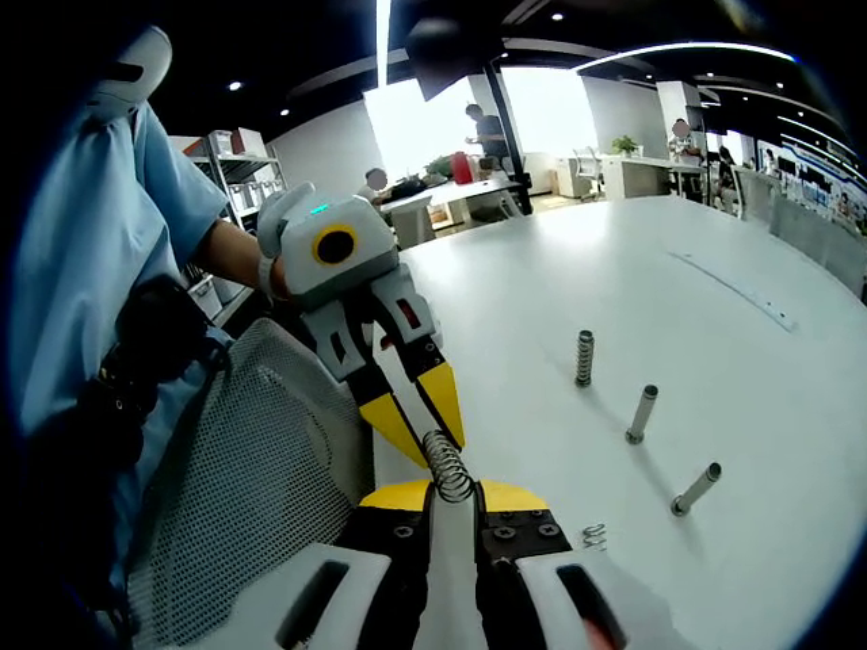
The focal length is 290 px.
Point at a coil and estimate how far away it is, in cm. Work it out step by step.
Pixel: (447, 465)
Opposite edges: (430, 474), (461, 459)
Apparent size = sqrt((461 - 430)**2 + (474 - 459)**2) = 34 px
Real size ~ 1.6 cm
Depth = focal length * real size / apparent size = 290 * 1.6 / 34 = 13.6 cm
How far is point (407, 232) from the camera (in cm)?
250.9
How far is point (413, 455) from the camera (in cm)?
14.7
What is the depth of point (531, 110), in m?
3.143
